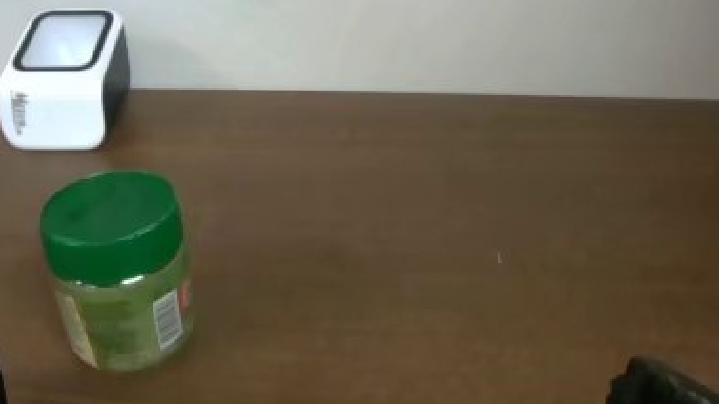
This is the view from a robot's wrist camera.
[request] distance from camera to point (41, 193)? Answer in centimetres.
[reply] 44.7
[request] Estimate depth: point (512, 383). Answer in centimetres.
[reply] 32.1
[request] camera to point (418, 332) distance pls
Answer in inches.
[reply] 13.7
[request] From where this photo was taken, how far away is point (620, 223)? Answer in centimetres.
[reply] 44.6
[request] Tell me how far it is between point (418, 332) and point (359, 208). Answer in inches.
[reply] 4.9
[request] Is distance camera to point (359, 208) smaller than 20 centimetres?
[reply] nope
